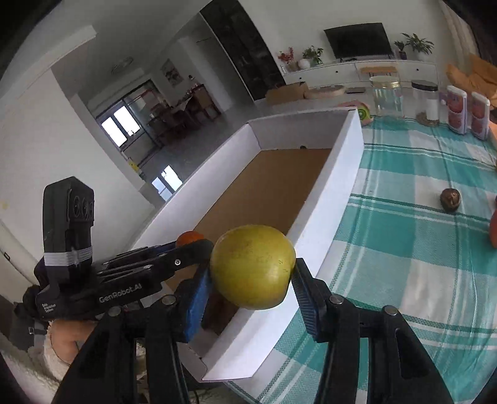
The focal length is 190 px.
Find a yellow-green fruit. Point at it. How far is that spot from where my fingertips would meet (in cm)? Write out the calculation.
Where the fingertips would meet: pixel (253, 266), depth ≈ 12.9 cm
Yellow-green fruit: pixel (252, 258), depth ≈ 9.5 cm
Forward = object depth - fingertip depth = 9.5 - 12.9 = -3.4 cm
Right of the fingertips ≈ -0.1 cm
Down from the fingertips ≈ -1.4 cm
Total distance = sqrt(forward^2 + right^2 + down^2) = sqrt((-3.4)^2 + (-0.1)^2 + (-1.4)^2) = 3.7 cm
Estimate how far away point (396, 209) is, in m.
0.239
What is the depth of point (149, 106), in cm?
408.3
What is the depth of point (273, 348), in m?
0.197
